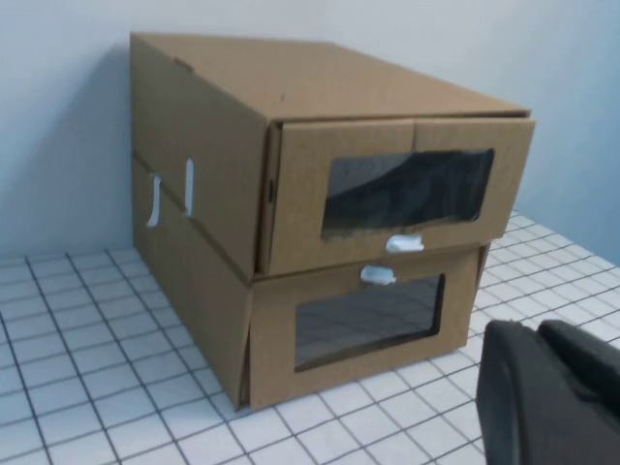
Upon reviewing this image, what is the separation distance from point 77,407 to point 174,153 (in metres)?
0.23

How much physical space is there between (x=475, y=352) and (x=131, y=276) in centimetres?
36.8

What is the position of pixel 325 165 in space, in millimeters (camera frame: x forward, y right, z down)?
(414, 9, -51)

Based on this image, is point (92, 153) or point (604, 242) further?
point (604, 242)

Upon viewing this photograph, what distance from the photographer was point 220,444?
0.44m

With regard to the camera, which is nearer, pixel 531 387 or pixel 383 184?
pixel 531 387

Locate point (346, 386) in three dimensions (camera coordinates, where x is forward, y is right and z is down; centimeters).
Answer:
(52.1, 3.0, 13.1)

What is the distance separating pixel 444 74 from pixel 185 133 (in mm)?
448

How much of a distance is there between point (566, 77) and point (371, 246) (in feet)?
2.08

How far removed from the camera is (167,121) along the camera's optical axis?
0.55 metres

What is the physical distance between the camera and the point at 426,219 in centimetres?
50.0

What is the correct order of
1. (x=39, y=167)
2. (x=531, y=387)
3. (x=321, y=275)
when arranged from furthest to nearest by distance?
(x=39, y=167), (x=321, y=275), (x=531, y=387)

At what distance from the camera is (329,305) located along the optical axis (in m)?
0.50

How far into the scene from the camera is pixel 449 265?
1.761ft

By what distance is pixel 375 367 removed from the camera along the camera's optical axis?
53.6 cm

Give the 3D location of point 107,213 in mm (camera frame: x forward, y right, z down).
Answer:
(682, -236, -28)

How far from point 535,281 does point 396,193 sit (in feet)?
1.18

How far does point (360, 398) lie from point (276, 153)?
23.6 centimetres

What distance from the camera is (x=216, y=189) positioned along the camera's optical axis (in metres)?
0.47

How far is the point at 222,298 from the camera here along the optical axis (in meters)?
0.48

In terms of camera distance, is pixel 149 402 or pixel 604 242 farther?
pixel 604 242

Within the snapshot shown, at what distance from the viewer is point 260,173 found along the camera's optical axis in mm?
402

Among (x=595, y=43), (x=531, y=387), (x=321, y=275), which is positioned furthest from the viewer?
(x=595, y=43)
